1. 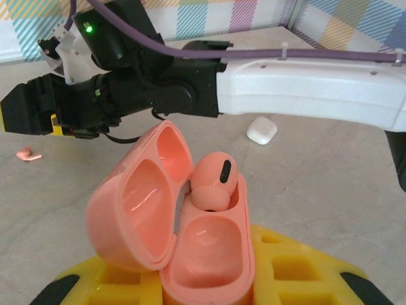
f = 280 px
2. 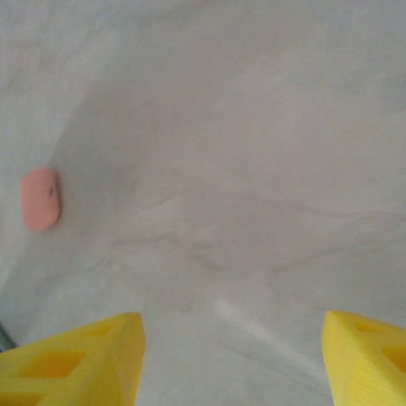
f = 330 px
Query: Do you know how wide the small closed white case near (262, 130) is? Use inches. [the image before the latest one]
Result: 1.8 inches
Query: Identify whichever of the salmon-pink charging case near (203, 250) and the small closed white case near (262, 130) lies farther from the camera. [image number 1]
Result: the small closed white case
